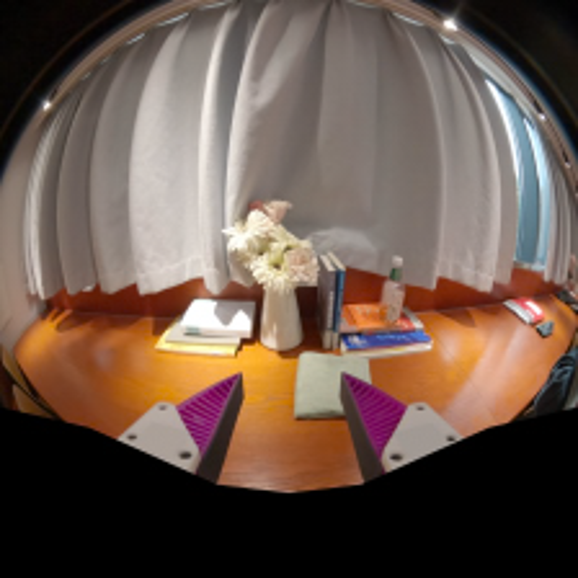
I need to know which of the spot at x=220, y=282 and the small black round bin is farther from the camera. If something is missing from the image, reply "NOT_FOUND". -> NOT_FOUND
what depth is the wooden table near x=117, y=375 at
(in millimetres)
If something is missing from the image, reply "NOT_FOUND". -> 483 millimetres
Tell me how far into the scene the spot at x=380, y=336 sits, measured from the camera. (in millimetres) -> 624 millimetres
